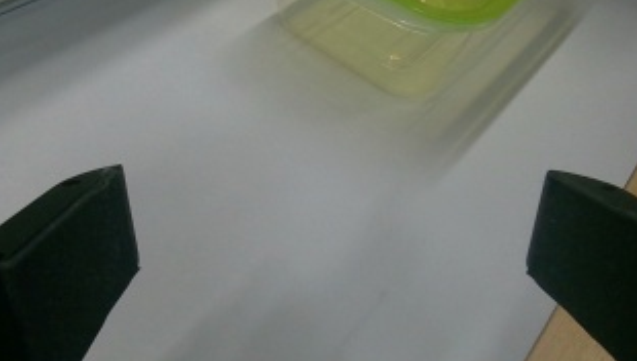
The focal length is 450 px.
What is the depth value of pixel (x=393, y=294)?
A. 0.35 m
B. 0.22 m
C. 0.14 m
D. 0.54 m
C. 0.14 m
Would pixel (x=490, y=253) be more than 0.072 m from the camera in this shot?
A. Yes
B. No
A. Yes
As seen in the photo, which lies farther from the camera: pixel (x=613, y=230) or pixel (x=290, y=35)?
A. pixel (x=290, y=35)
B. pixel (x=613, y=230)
A. pixel (x=290, y=35)
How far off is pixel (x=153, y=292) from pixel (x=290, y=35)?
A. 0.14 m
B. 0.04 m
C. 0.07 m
A. 0.14 m
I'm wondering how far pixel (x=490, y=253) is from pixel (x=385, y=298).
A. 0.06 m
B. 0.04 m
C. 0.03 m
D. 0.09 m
B. 0.04 m
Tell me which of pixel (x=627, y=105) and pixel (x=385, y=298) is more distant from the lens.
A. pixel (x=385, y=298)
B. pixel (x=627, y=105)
B. pixel (x=627, y=105)
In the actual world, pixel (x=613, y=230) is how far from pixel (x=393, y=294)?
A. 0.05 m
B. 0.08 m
B. 0.08 m
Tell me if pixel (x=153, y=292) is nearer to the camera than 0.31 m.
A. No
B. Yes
B. Yes
